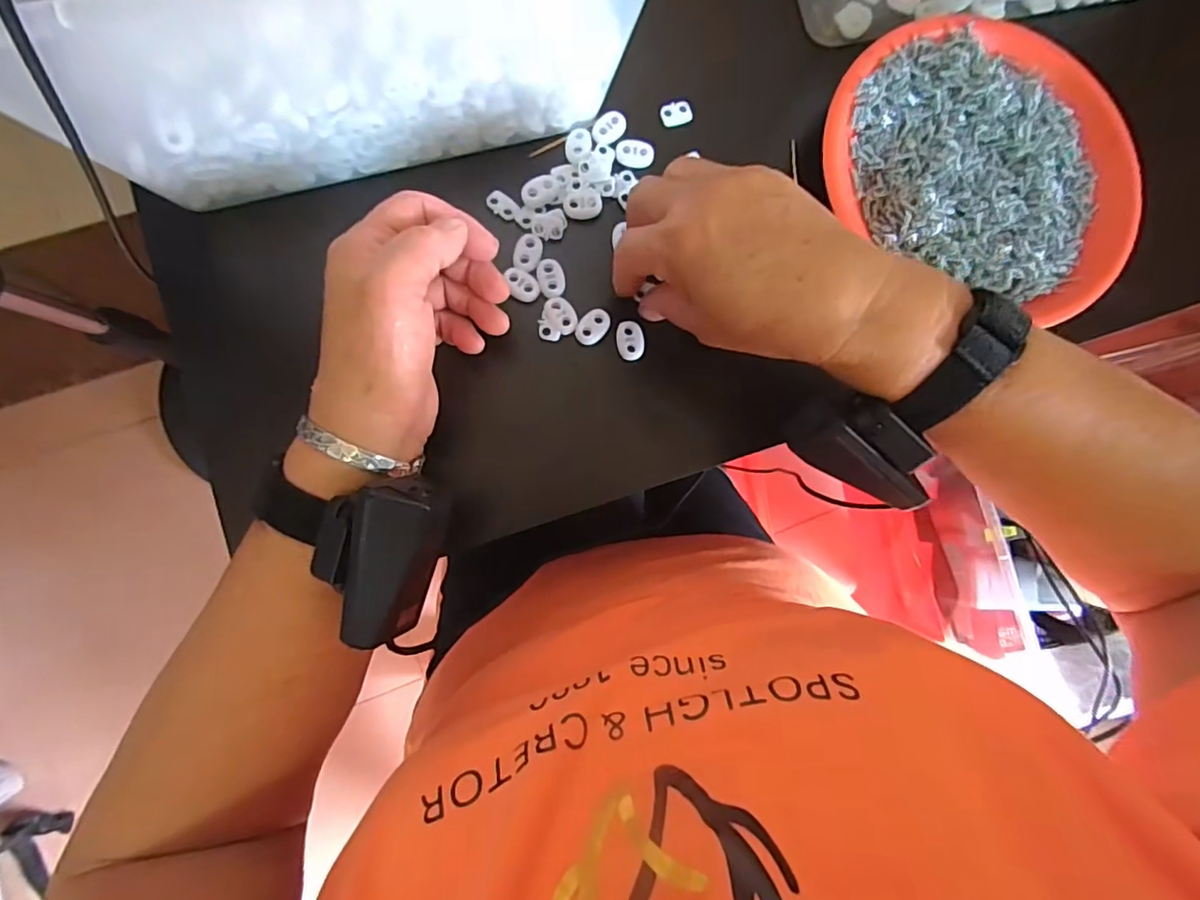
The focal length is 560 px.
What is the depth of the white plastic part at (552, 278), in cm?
32.2
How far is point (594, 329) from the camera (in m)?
0.321
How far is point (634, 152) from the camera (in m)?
0.333
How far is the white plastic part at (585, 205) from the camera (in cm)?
32.9
